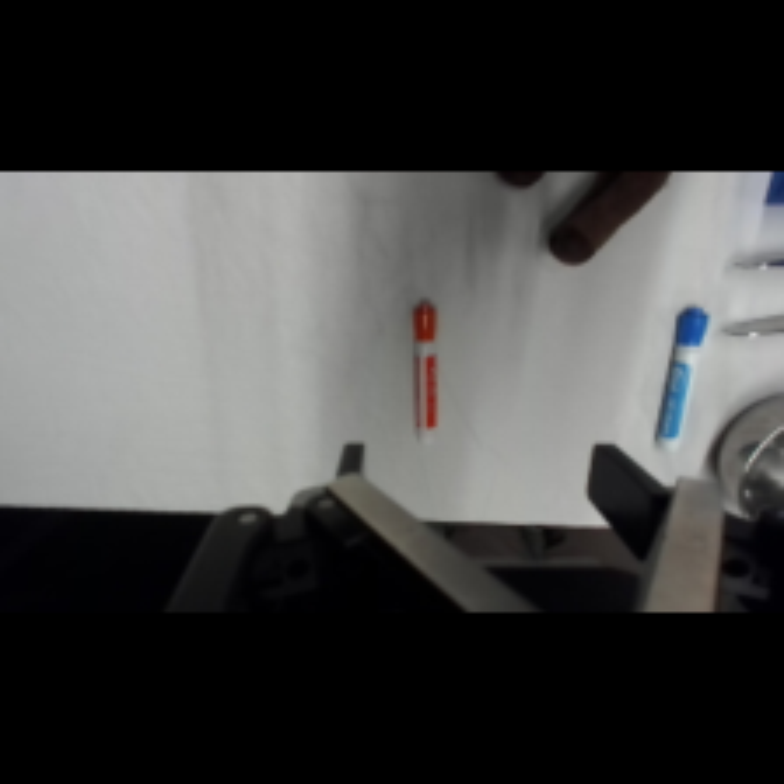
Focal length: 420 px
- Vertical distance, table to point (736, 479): 1.1 in
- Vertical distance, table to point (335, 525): 10.7 in
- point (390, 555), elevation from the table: 11.1 in
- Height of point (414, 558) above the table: 11.3 in
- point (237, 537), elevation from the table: 10.9 in
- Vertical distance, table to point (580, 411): 0.0 in
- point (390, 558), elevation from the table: 11.1 in
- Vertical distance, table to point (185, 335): 0.0 in
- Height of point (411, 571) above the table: 11.4 in
